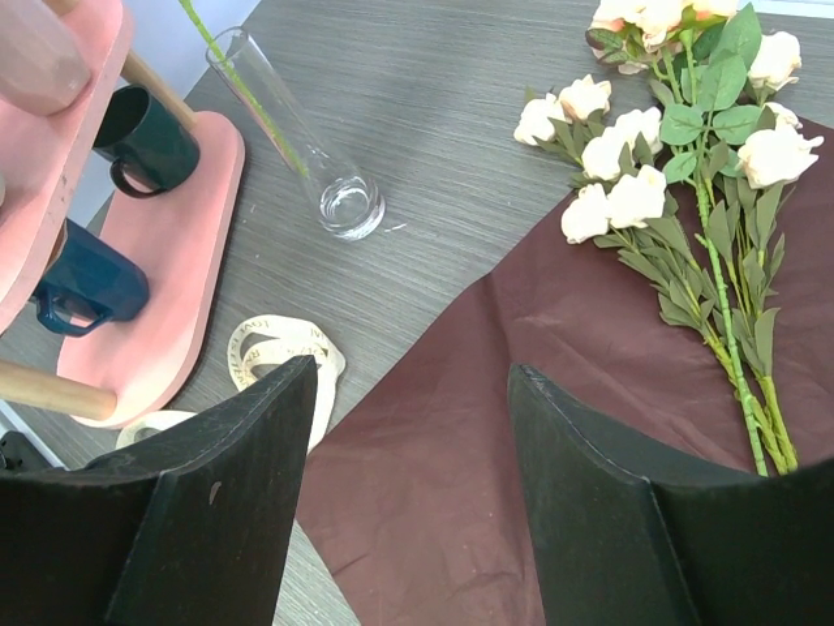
Question: am i left of the blue mug at (91, 283)
A. No
B. Yes
Answer: A

Question: how much further forward from the jaw tips to the blue mug at (91, 283)
A. 51.5 centimeters
B. 23.9 centimeters
Answer: B

